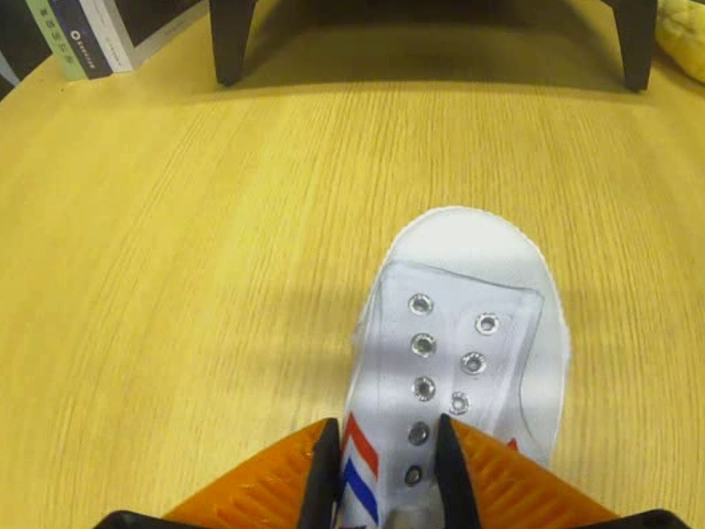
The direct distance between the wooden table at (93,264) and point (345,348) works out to 17 cm.
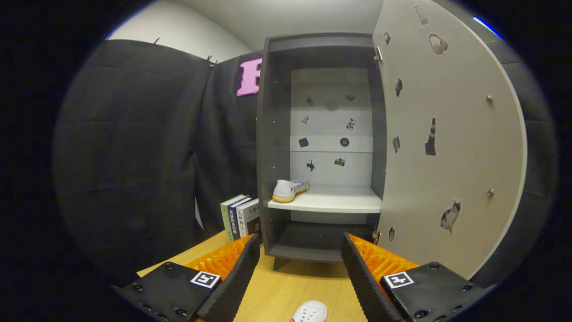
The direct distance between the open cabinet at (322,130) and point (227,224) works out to 57 cm.
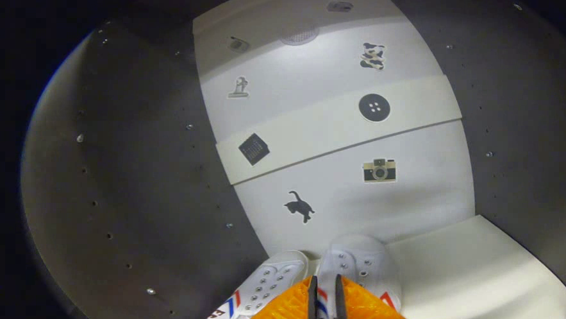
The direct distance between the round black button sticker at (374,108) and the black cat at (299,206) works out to 18 cm.
